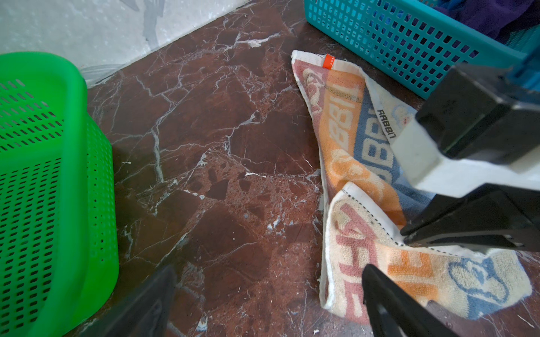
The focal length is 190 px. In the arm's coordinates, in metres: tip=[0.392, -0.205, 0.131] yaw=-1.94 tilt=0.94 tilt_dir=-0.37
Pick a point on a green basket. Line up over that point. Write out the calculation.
Green basket: pixel (59, 246)
Where the gripper would land: (267, 274)
Gap right in the picture ≈ -0.131 m
Gap up in the picture ≈ 0.017 m
Picture right, in the arm's axes = (cos(yaw), sin(yaw)) = (cos(-1.94), sin(-1.94)) = (-0.361, -0.933)
Picture up, in the arm's axes = (-sin(yaw), cos(yaw)) = (0.933, -0.361)
Move = gap right · picture right + gap up · picture up = -0.131 · (-0.361, -0.933) + 0.017 · (0.933, -0.361) = (0.063, 0.116) m
New position = tip + move = (0.392, -0.205) + (0.063, 0.116) = (0.455, -0.089) m
Distance to move = √(0.063² + 0.116²) = 0.132 m
Lined up already (within 0.02 m)? 0.132 ≥ 0.02, so no
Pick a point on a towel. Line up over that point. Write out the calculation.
Towel: pixel (473, 282)
Where the gripper would land: (267, 274)
Gap right in the picture ≈ 0.187 m
Gap up in the picture ≈ -0.008 m
Picture right, in the arm's axes = (cos(yaw), sin(yaw)) = (cos(-1.94), sin(-1.94)) = (-0.361, -0.933)
Picture up, in the arm's axes = (-sin(yaw), cos(yaw)) = (0.933, -0.361)
Move = gap right · picture right + gap up · picture up = 0.187 · (-0.361, -0.933) + (-0.008) · (0.933, -0.361) = (-0.075, -0.172) m
New position = tip + move = (0.392, -0.205) + (-0.075, -0.172) = (0.317, -0.377) m
Distance to move = √((-0.075)² + (-0.172)²) = 0.188 m
Lined up already (within 0.02 m)? 0.188 ≥ 0.02, so no
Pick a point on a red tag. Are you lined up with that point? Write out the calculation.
Red tag: pixel (329, 60)
Where the gripper would land: (267, 274)
Gap right in the picture ≈ 0.106 m
Gap up in the picture ≈ 0.295 m
Picture right, in the arm's axes = (cos(yaw), sin(yaw)) = (cos(-1.94), sin(-1.94)) = (-0.361, -0.933)
Picture up, in the arm's axes = (-sin(yaw), cos(yaw)) = (0.933, -0.361)
Move = gap right · picture right + gap up · picture up = 0.106 · (-0.361, -0.933) + 0.295 · (0.933, -0.361) = (0.237, -0.205) m
New position = tip + move = (0.392, -0.205) + (0.237, -0.205) = (0.629, -0.410) m
Distance to move = √(0.237² + (-0.205)²) = 0.313 m
Lined up (within 0.02 m)? 0.313 ≥ 0.02, so no
